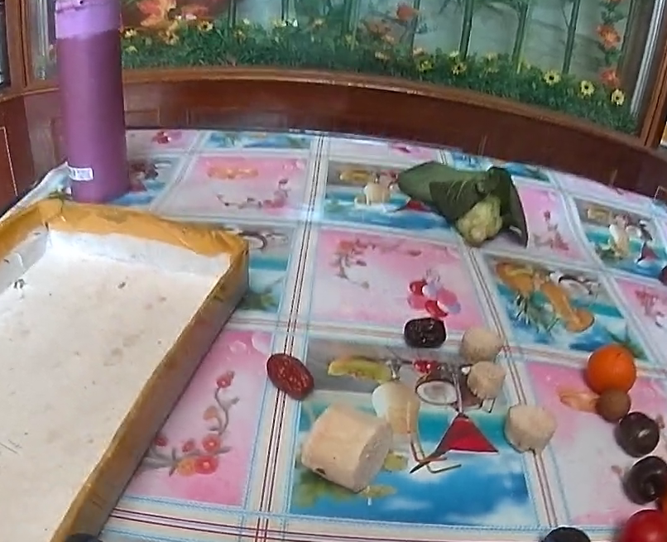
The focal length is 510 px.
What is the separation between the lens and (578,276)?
0.44m

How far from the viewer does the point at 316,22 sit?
49.06 inches

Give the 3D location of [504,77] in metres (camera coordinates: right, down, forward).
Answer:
(0.460, -0.554, 1.283)

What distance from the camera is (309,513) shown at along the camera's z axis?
210mm

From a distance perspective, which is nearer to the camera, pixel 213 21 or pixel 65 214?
pixel 65 214

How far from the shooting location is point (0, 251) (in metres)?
0.32

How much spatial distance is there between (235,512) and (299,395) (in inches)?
3.07

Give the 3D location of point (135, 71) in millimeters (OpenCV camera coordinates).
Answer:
(-512, -560, 1223)

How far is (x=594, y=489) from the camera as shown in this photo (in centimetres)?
23.5

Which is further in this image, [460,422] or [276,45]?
[276,45]

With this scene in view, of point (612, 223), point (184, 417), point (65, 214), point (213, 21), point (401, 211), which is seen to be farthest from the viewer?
point (213, 21)

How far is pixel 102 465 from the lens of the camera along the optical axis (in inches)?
7.02

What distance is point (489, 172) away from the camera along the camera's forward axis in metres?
0.47

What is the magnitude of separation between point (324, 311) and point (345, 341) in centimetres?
3.3

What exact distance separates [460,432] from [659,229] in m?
0.47

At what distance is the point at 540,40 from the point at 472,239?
1115 mm

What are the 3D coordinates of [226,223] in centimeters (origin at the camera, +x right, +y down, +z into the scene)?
(-9.3, -4.4, 44.2)

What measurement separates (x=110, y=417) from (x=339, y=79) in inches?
45.21

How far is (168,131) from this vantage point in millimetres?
618

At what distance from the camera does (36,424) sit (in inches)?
9.14

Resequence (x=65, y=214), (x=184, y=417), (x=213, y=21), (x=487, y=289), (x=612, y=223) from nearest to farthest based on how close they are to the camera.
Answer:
1. (x=184, y=417)
2. (x=65, y=214)
3. (x=487, y=289)
4. (x=612, y=223)
5. (x=213, y=21)

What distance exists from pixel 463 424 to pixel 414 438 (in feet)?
0.11

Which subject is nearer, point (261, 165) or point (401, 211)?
point (401, 211)
